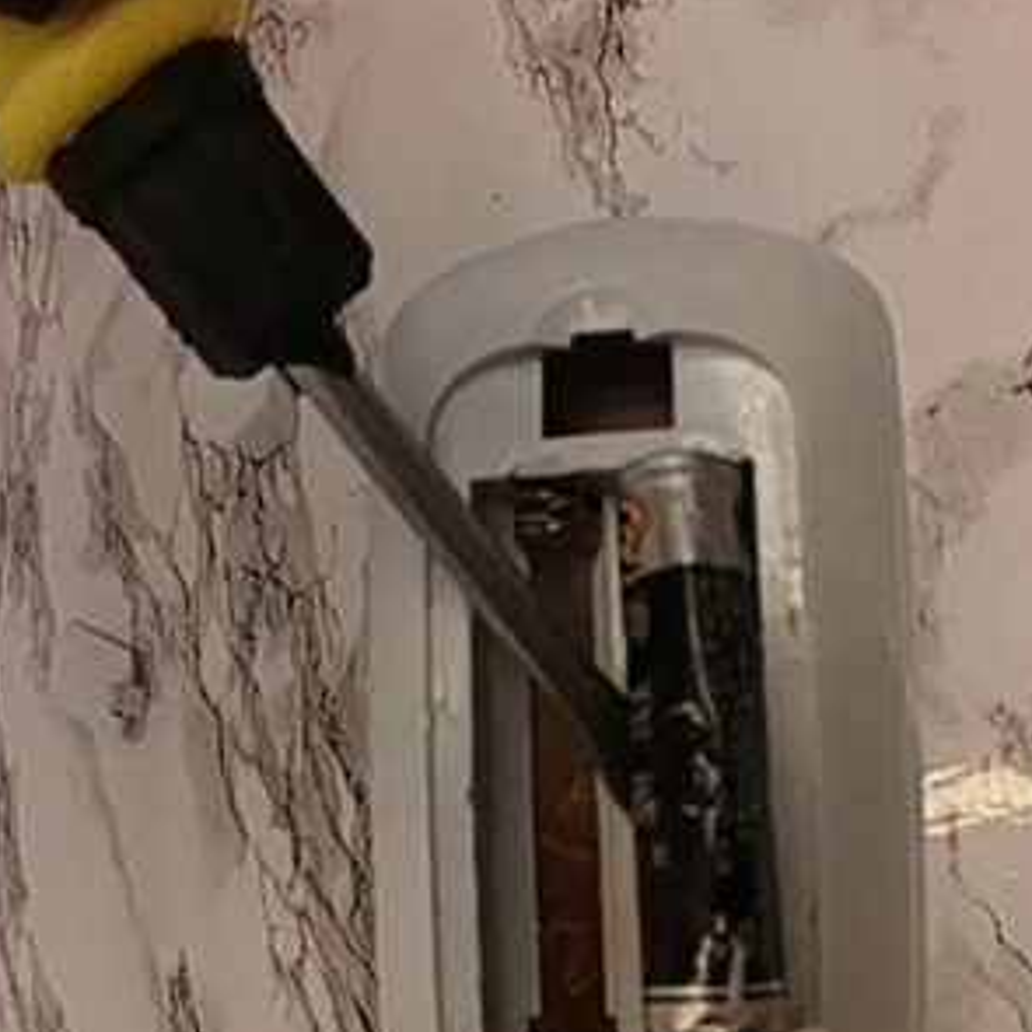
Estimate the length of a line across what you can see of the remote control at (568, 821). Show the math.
Physical size ≈ 4.2 cm
Endpoints: (376, 824), (922, 818)
Size in pixels = √((922 - 376)² + (824 - 818)²) = 546 px
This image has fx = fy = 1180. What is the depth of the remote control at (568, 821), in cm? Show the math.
Depth = focal length · physical size / size in pixels = 1180 · 4.2 / 546 = 9.1 cm
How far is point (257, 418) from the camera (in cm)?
30.3
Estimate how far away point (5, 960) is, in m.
0.363
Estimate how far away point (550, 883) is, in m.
0.086
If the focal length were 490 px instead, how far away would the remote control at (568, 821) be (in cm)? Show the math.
Depth = focal length · physical size / size in pixels = 490 · 4.2 / 546 = 3.8 cm
